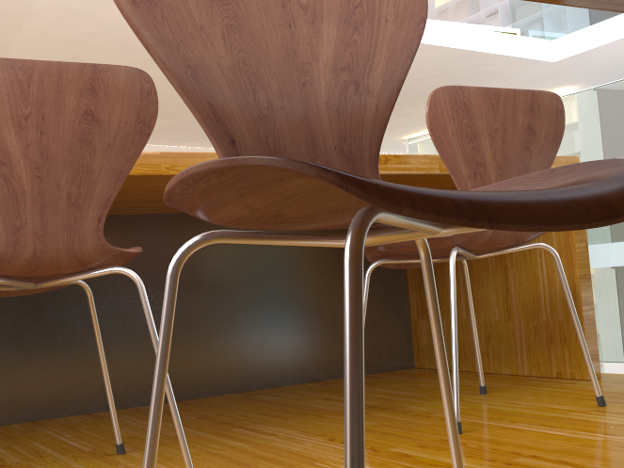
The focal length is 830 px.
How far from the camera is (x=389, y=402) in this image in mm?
2127

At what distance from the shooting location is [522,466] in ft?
4.40

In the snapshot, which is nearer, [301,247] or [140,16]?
[140,16]

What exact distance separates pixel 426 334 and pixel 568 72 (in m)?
6.93

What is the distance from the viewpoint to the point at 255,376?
2.57m

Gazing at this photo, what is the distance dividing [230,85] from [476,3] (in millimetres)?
11277

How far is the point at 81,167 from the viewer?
1.31m

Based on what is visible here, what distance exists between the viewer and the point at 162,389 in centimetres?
76

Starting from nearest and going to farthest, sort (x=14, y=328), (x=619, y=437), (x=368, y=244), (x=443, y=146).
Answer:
1. (x=368, y=244)
2. (x=619, y=437)
3. (x=443, y=146)
4. (x=14, y=328)

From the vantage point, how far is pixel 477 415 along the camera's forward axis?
1.84 metres

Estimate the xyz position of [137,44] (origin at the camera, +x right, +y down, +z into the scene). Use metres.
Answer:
(-1.60, -1.74, 7.60)

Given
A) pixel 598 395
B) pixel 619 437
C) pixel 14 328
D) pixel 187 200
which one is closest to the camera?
pixel 187 200

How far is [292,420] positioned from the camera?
1.94m

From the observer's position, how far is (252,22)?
34.0 inches

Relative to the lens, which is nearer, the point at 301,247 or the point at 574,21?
the point at 301,247

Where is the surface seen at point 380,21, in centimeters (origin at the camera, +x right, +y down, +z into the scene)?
(8, -24, 94)

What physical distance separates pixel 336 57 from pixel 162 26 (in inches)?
8.0

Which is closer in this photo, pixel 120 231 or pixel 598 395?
pixel 598 395

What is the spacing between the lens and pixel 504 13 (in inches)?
428

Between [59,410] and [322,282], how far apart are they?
3.06ft

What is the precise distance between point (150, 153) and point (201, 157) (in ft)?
0.38

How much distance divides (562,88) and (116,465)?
30.0 ft

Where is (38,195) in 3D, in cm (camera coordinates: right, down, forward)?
(-43, -6, 128)
